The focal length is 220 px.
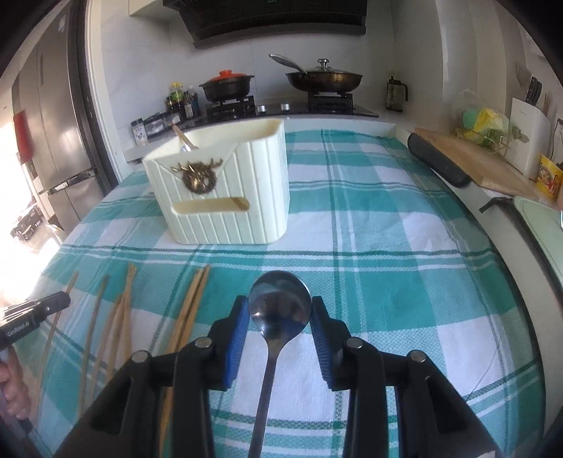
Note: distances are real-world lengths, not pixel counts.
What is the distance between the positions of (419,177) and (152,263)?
503mm

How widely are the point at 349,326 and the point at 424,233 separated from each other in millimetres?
175

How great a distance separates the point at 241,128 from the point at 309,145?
297mm

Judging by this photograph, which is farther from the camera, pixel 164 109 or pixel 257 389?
pixel 164 109

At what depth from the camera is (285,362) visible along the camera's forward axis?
154 mm

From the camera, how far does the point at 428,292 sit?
0.18m

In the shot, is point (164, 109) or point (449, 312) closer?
point (449, 312)

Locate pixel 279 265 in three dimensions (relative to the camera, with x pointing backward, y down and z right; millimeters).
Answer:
(-232, 23, 1)

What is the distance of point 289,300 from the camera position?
0.12 m

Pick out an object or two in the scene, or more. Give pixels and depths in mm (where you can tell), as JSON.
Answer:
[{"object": "steel spoon", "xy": [279, 306]}, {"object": "lidded wok", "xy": [324, 79], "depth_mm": 606}, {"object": "wooden cutting board", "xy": [474, 158]}]

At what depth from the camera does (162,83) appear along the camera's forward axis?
80.6 cm

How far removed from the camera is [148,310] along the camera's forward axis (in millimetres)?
197

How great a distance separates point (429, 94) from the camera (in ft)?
1.79

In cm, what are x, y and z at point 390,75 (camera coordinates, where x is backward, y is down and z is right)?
(-78.2, -91.1, 60.6)

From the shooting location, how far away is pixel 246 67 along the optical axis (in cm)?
88.1

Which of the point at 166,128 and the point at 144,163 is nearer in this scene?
the point at 144,163

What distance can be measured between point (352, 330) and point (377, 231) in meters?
0.14

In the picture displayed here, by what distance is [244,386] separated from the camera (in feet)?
0.46
